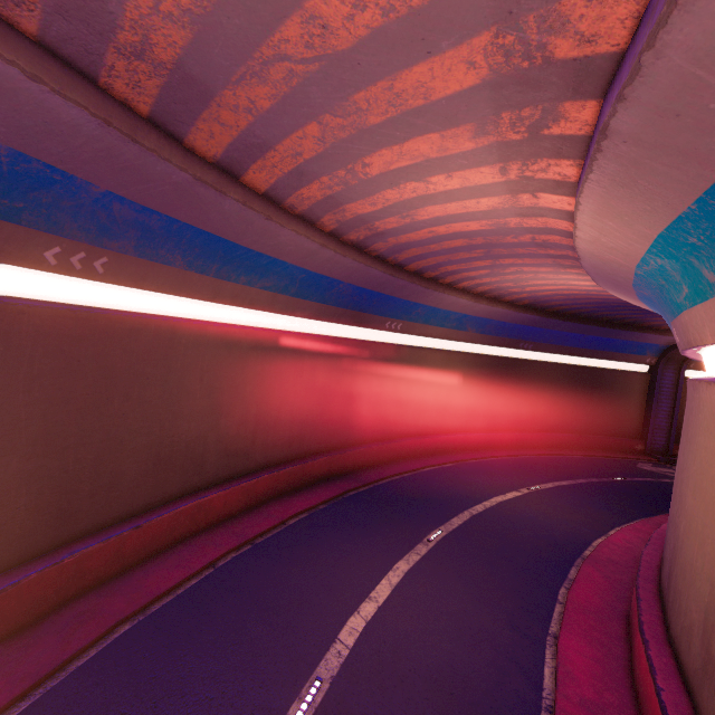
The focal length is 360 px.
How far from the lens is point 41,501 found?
352 inches

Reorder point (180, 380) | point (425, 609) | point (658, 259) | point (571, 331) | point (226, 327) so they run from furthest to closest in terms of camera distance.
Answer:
1. point (571, 331)
2. point (226, 327)
3. point (180, 380)
4. point (425, 609)
5. point (658, 259)

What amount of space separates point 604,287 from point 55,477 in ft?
63.4

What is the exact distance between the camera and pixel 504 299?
24484 mm

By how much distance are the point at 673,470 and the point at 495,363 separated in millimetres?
17030

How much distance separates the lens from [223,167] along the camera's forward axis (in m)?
8.80

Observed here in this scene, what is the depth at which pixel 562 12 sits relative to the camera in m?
4.21

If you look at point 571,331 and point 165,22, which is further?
point 571,331

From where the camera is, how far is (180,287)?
37.2 feet

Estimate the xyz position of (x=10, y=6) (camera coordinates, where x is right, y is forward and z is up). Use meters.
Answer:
(-4.64, 4.78, 4.70)

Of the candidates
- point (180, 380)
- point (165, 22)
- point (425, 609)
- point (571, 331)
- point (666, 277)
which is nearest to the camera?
point (165, 22)

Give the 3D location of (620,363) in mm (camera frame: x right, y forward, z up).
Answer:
(24861, 33781, -581)

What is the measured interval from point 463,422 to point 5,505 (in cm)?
2619

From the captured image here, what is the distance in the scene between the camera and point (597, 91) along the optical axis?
504 centimetres

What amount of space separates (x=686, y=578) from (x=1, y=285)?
661 inches

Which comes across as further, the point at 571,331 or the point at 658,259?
the point at 571,331

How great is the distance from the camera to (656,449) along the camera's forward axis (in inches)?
1318

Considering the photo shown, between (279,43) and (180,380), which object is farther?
(180,380)

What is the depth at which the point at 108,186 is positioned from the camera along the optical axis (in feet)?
25.5

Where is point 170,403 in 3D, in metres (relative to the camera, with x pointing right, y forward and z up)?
(-6.29, 12.02, -1.56)

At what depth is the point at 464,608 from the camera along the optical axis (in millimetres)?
10898

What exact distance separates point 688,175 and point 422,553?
13.3 meters

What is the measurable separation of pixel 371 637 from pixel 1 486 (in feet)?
31.7
